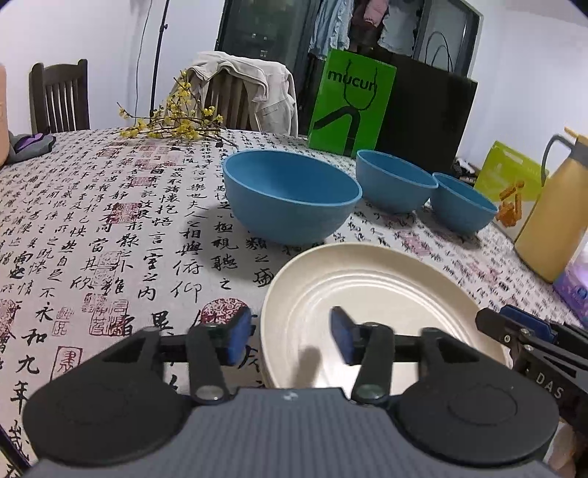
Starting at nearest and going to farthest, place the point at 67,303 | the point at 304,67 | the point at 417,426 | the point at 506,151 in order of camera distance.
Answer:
the point at 417,426 → the point at 67,303 → the point at 506,151 → the point at 304,67

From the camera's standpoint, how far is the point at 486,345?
181 millimetres

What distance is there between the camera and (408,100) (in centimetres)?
64.7

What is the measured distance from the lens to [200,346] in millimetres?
81

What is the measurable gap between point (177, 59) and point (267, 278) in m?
1.834

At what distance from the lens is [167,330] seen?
183 mm

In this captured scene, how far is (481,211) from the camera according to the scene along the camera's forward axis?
0.385 m

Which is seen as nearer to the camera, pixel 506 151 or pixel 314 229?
pixel 314 229

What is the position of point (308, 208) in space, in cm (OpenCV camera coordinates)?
(1.5, -3.1, 23.4)

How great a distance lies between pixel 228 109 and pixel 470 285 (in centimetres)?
128.6

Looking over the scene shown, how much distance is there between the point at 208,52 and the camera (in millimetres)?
1040

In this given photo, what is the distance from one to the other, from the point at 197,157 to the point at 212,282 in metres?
0.343

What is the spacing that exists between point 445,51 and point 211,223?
3.040 metres

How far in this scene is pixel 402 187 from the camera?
0.382 m

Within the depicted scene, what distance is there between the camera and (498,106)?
6.561 feet

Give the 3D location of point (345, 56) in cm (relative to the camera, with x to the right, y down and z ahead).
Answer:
(13.3, -46.3, 55.1)

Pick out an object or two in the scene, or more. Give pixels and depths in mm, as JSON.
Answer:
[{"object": "cream plate", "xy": [367, 294], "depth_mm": 224}]

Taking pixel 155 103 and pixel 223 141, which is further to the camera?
pixel 155 103
